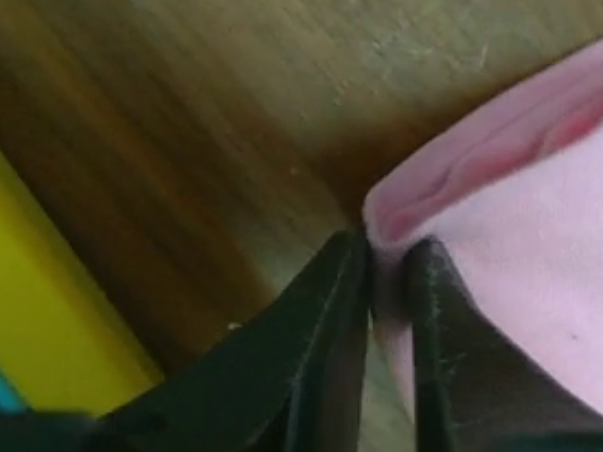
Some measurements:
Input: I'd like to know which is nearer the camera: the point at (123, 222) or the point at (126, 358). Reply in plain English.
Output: The point at (126, 358), it seems.
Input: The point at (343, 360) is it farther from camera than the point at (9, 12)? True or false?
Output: false
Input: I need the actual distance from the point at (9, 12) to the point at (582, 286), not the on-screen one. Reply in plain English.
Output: approx 5.1 inches
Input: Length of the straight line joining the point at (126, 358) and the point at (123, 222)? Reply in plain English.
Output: They're about 1.7 inches apart.
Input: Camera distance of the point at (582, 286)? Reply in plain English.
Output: The point at (582, 286) sits about 7.2 inches away.
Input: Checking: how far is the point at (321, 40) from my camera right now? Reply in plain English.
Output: Around 6.8 inches.
